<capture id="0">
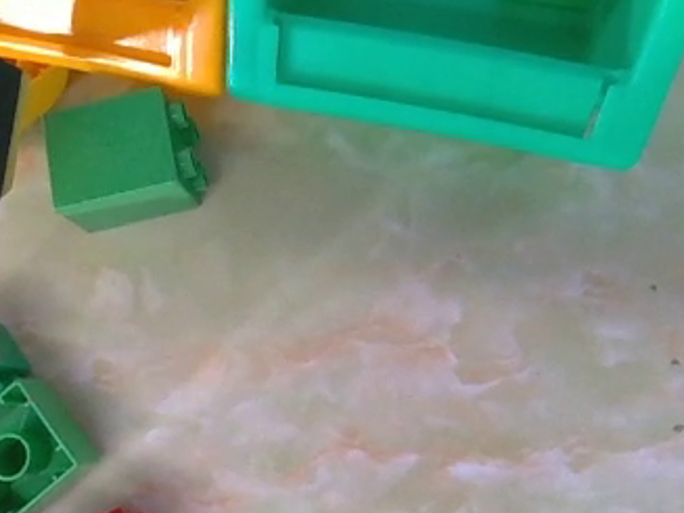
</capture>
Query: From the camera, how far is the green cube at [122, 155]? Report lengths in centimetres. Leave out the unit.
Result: 24.4
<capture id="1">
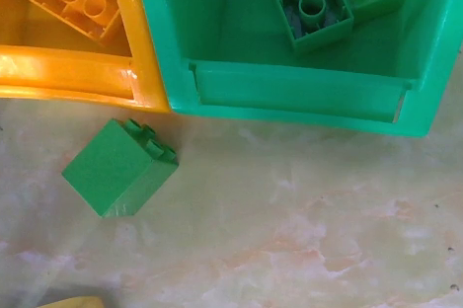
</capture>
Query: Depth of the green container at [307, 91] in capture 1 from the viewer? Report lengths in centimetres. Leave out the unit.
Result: 16.7
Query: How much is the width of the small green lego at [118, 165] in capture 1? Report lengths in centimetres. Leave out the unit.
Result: 4.8
